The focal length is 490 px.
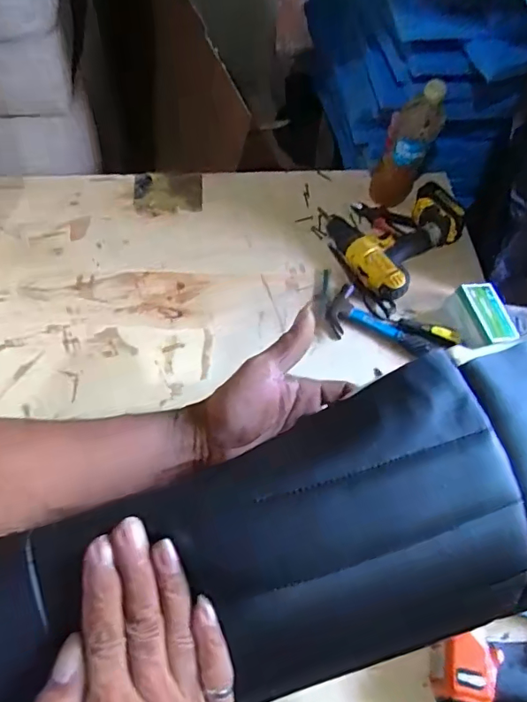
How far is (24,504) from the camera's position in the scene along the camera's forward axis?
0.993 ft

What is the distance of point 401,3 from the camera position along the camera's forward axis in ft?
2.253

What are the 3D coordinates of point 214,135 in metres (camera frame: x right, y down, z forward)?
(-0.140, -0.616, 1.409)

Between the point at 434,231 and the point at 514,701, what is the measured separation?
2.289 ft

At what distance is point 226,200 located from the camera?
0.973 m

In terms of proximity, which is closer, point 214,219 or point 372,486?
point 372,486

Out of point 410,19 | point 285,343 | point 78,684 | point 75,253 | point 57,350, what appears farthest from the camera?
point 75,253

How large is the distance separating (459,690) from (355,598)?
0.390 m

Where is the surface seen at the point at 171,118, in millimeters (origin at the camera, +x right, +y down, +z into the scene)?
(-254, -646, 1365)

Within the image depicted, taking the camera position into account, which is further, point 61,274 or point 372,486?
point 61,274

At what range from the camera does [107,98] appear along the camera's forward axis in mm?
1330

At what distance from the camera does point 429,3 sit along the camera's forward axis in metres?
0.679

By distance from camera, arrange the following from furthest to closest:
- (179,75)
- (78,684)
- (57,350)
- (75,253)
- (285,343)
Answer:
(179,75) → (75,253) → (57,350) → (285,343) → (78,684)

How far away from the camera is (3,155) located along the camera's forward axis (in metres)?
0.993

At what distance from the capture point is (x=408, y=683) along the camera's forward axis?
607mm

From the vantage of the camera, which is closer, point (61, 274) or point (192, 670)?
point (192, 670)

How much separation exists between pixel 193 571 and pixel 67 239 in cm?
77.7

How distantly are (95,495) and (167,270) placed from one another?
61.8 cm

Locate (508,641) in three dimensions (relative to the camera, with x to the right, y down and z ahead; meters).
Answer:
(0.313, 0.371, 0.629)

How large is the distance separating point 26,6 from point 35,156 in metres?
0.270

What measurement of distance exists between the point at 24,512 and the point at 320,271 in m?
0.697

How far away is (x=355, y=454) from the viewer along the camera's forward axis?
12.12 inches

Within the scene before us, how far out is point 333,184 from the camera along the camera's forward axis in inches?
39.49
